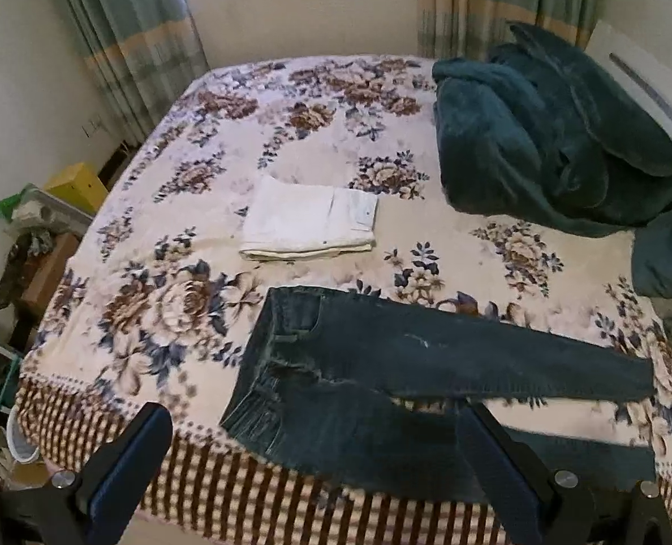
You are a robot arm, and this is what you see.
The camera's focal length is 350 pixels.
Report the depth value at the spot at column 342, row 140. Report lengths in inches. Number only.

37.5

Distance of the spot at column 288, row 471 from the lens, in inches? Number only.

18.8

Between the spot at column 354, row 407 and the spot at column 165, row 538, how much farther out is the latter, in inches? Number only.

7.3

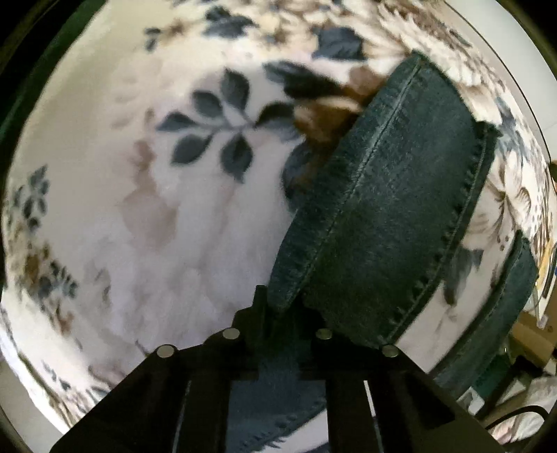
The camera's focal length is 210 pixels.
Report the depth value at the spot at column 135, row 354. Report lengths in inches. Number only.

4.8

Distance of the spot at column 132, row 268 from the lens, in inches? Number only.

4.5

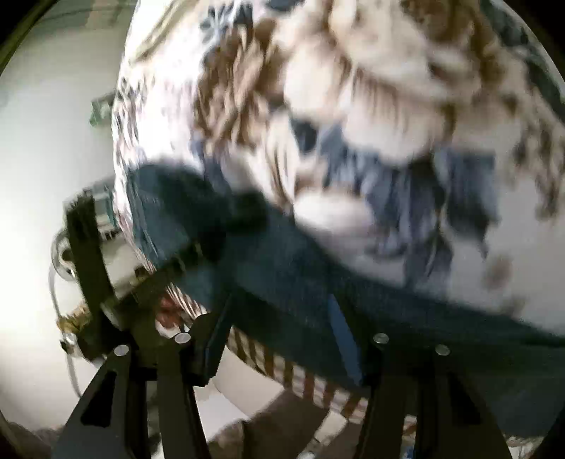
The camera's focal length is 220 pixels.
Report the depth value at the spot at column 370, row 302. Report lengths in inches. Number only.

5.3

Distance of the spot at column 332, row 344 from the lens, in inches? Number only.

6.5

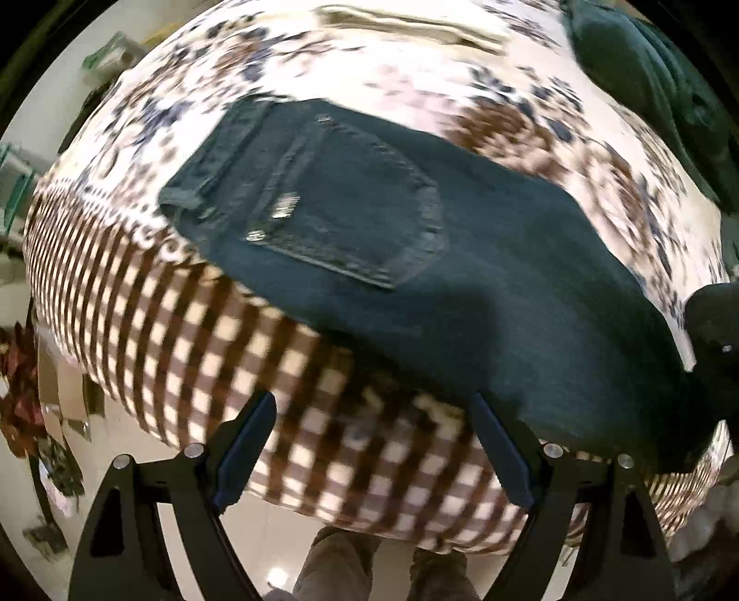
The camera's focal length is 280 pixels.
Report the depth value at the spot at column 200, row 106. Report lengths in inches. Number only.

8.4

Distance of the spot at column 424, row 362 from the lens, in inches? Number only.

6.6

